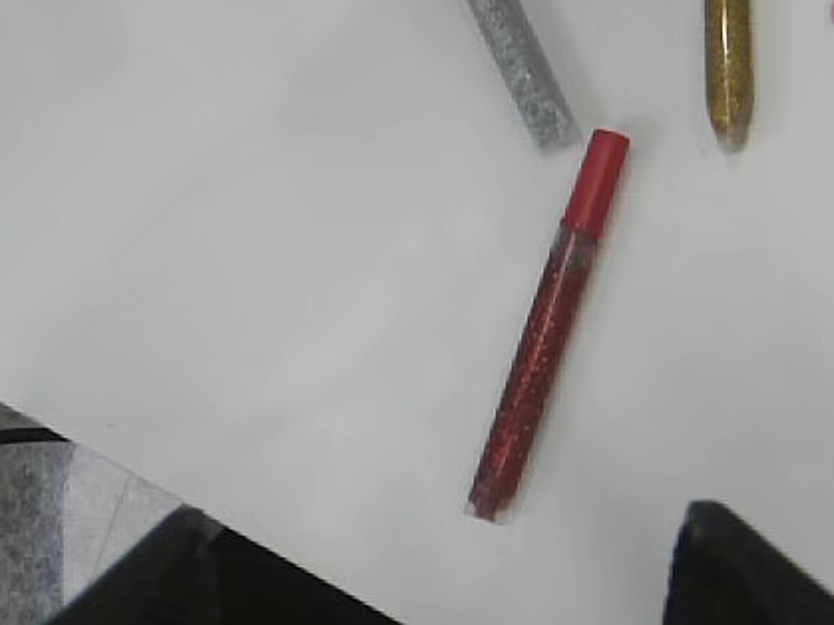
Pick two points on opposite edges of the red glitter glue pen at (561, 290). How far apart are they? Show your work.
Real size ≈ 13.0 cm
Opposite edges: (485, 519), (613, 134)
Size in pixels = √((613 - 485)² + (519 - 134)²) = 406 px
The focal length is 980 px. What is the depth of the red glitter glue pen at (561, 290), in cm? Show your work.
Distance from the camera = focal length · real size / size in pixels = 980 · 13.0 / 406 = 31.4 cm
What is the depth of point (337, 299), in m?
0.346
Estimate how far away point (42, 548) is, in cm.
123.0
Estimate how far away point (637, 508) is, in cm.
31.4
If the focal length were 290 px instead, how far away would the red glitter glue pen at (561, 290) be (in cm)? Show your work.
Distance from the camera = focal length · real size / size in pixels = 290 · 13.0 / 406 = 9.3 cm
